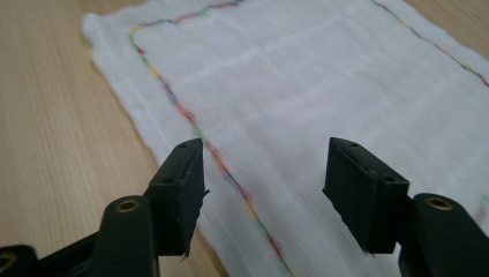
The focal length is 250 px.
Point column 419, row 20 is 0 centimeters above the table.
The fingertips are 3 centimeters off the table.
